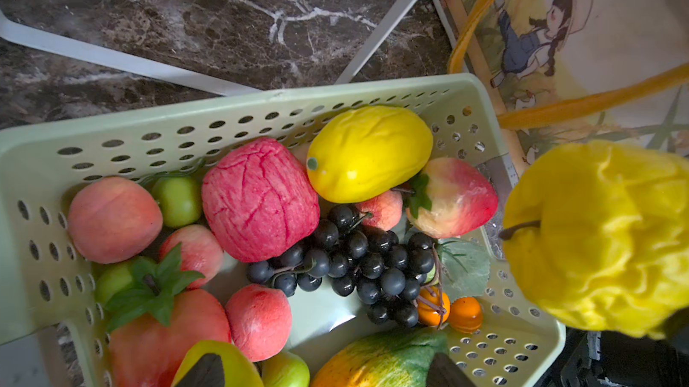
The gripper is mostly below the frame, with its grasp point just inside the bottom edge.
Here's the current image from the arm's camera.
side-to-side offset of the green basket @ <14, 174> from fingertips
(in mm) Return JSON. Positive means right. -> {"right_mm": -111}
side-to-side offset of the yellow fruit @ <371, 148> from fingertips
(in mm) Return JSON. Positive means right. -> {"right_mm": 27}
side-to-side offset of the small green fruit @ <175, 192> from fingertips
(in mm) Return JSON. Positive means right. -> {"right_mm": -83}
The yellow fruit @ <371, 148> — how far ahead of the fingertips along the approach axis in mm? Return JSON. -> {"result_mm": 87}
